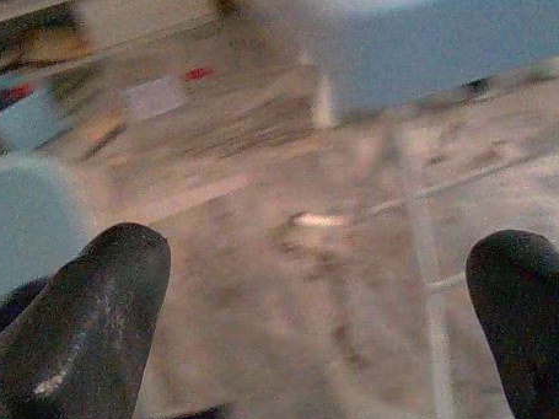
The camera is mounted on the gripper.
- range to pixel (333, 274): 43.4 in
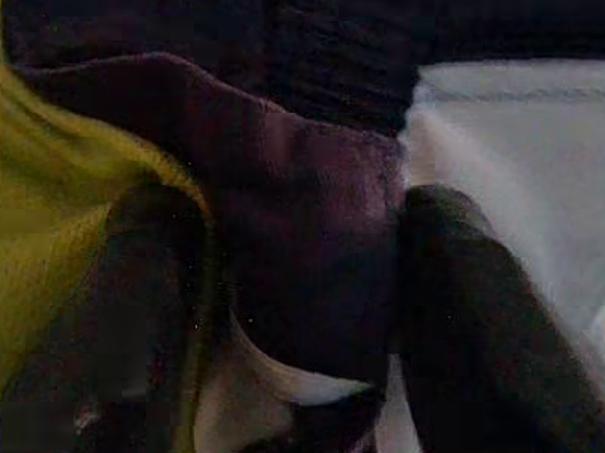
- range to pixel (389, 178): 3.4 in
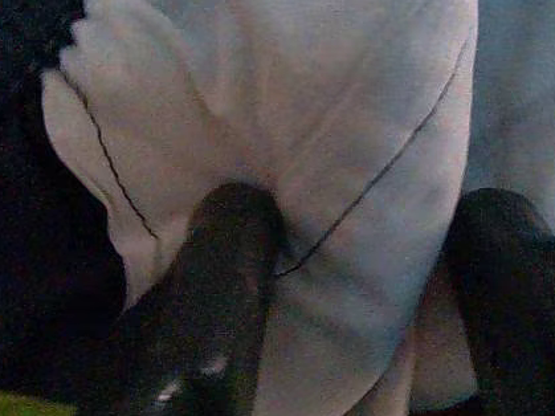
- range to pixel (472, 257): 3.2 in
